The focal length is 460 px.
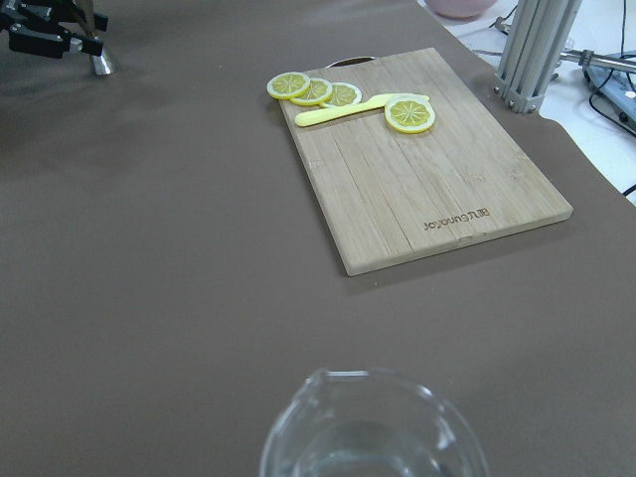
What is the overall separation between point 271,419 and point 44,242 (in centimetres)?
30.4

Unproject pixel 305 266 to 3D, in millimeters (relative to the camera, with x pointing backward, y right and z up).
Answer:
(-446, -13, -29)

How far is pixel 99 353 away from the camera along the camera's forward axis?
39.5 cm

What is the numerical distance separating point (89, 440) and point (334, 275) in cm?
24.1

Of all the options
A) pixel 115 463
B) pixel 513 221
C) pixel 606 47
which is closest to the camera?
pixel 115 463

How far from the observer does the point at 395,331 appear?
0.40 m

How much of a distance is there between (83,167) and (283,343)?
33.8 centimetres

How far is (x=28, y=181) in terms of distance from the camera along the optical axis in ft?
1.74

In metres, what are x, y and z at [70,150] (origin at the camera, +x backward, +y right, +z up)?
(-0.563, -0.306, 0.106)

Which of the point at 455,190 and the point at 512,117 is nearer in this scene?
the point at 455,190

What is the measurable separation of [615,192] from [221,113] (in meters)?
0.48

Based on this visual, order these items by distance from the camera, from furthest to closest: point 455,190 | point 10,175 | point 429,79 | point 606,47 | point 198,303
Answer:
1. point 606,47
2. point 429,79
3. point 10,175
4. point 455,190
5. point 198,303

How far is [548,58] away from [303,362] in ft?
1.42

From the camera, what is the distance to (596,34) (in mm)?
915

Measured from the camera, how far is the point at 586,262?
44.1 cm

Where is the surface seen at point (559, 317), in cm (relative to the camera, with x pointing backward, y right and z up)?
(-40.6, 21.3, -7.1)

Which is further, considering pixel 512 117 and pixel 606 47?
pixel 606 47

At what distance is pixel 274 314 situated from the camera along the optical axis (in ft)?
1.36

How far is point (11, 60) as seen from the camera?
0.70 meters

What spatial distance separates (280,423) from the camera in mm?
352

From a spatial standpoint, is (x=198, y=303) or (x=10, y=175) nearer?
(x=198, y=303)

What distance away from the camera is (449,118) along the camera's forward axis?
1.830 ft

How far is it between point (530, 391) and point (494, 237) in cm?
15.1
